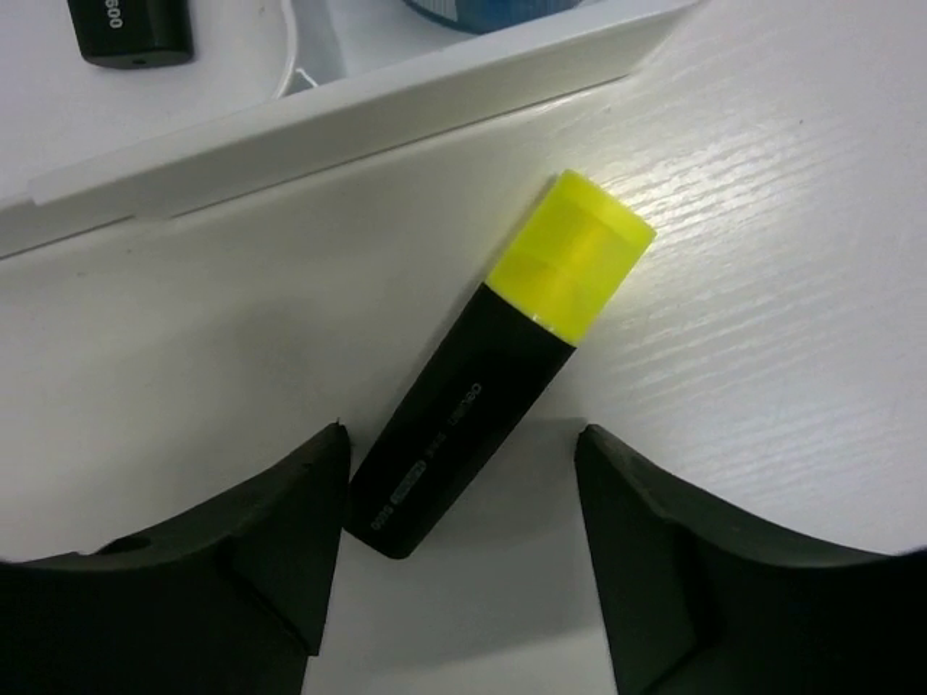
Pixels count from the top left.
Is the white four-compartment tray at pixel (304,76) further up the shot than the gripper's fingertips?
Yes.
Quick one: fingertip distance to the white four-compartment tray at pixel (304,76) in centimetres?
Approximately 9 centimeters.
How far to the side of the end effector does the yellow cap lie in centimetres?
Should be 3 centimeters to the right.
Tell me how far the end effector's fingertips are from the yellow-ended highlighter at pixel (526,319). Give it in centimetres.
4 centimeters, roughly.
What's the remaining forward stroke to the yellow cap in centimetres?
2 centimeters forward.
